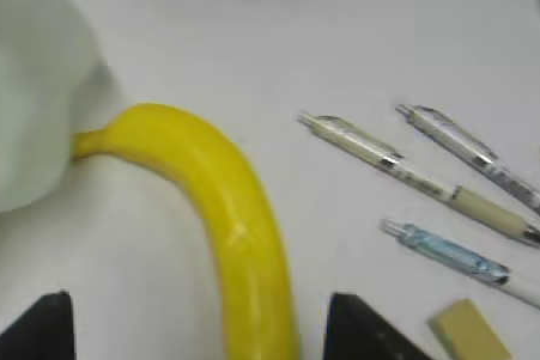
(1) find the forward offset of the banana at (225, 225) from the fingertips along the gripper's axis
Round it. Answer in a sentence.
Solution: In the pointing direction, the distance still to close between the jaws and the banana at (225, 225) is 0.15 metres.
(2) Is the gripper more to the left than the banana at (225, 225) is?
Solution: yes
